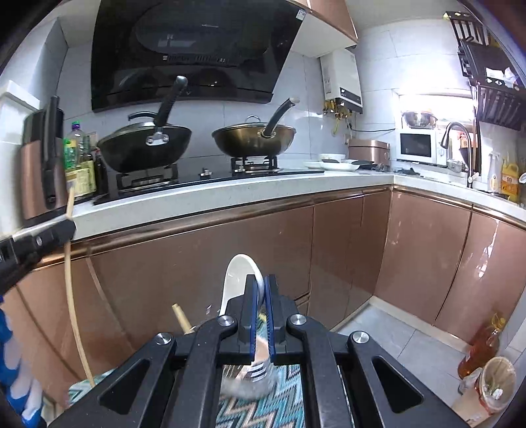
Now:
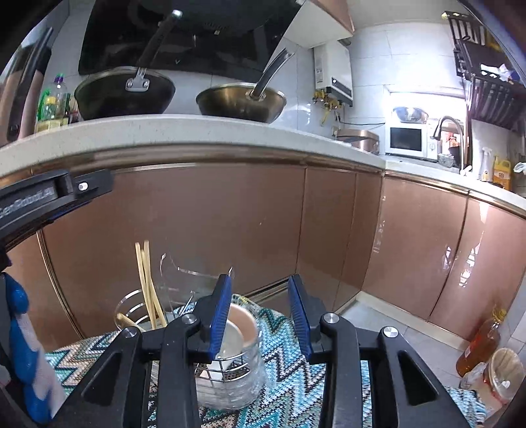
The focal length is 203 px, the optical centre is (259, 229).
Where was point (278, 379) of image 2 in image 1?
[287, 378]
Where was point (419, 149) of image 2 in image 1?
[429, 155]
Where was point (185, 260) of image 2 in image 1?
[219, 292]
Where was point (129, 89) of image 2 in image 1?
[150, 144]
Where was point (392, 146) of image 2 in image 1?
[402, 152]
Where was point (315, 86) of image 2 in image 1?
[325, 96]
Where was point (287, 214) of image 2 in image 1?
[299, 246]
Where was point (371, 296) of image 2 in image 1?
[383, 301]
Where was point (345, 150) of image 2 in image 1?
[351, 181]
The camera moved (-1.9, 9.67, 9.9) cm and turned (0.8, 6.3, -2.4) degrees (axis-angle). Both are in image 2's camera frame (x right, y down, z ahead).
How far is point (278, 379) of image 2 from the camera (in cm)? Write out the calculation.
In image 1: (287, 378)
Lens distortion: too large to triangulate
Depth ≈ 21.7 cm
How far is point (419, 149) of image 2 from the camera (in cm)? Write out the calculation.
In image 1: (429, 155)
Lens distortion: too large to triangulate
Depth ≈ 96.2 cm
